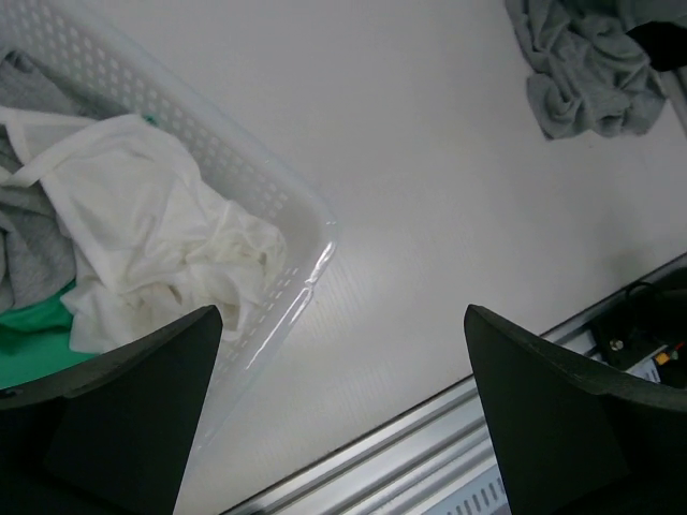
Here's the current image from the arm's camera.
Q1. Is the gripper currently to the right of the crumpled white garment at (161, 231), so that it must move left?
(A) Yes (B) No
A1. A

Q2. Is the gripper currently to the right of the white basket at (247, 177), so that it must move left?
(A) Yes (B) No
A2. A

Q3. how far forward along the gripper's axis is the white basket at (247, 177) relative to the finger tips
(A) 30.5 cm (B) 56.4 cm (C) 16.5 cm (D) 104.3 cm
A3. C

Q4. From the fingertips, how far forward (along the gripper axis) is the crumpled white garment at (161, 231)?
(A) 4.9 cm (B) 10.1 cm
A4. B

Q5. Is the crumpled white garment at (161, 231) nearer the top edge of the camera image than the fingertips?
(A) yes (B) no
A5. A

